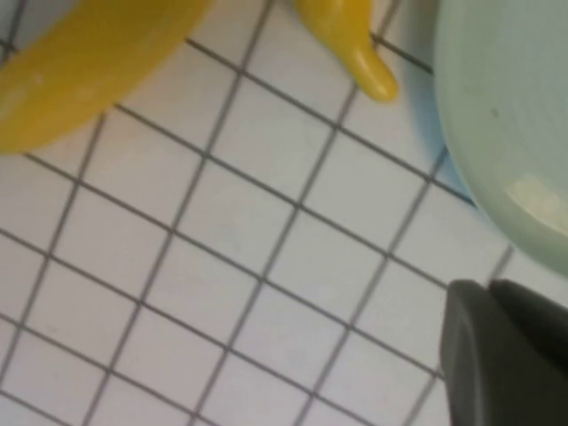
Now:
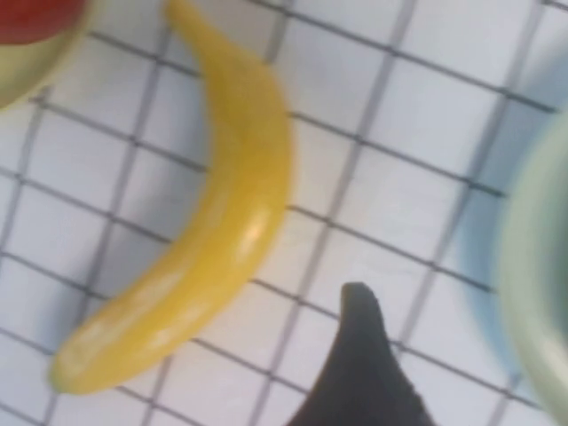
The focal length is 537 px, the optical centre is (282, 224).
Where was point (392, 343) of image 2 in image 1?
on the gripper
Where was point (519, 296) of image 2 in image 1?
[440, 62]
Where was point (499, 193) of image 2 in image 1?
out of view
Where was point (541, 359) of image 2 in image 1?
[452, 124]
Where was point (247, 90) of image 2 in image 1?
out of view
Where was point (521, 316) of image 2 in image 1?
[439, 81]
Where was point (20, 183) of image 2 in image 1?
out of view
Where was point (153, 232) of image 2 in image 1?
out of view
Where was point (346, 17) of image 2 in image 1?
out of view
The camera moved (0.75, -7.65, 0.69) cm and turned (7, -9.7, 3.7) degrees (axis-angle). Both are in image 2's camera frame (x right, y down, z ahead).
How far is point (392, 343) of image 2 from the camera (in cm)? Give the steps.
Match in image 1: it moves with the camera, so can't triangulate
Estimated depth ≈ 8.8 cm
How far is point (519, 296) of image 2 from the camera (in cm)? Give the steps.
Match in image 1: (440, 62)
Lens distortion: small
Corrected for the turn = (440, 62) rotated by (-7, 9.7, -3.7) degrees = (529, 110)
Shift in y = 110 − 296 = -186 px
Pixels from centre = 110 − 224 = -114 px
Depth = (focal length × move down − pixels from centre × move ahead) ÷ shift = (537 × (-7.65) − (-114) × 0.69) ÷ (-186) = (-4108.05 − (-78.66)) ÷ (-186) = -4029.39 ÷ (-186) = 21.7 cm
